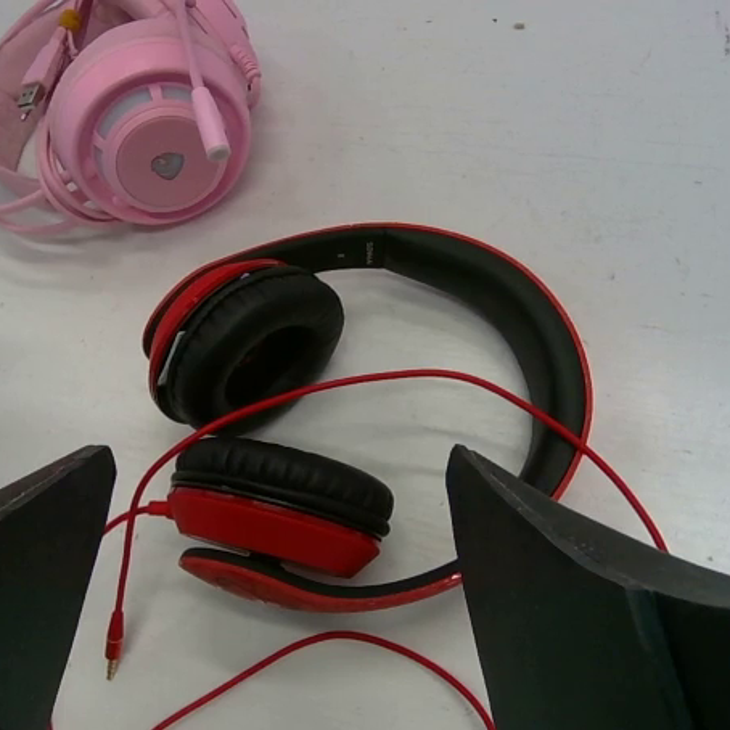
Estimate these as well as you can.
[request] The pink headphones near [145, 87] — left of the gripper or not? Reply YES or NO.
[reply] YES
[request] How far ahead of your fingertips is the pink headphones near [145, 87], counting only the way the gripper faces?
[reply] Still 223 mm.
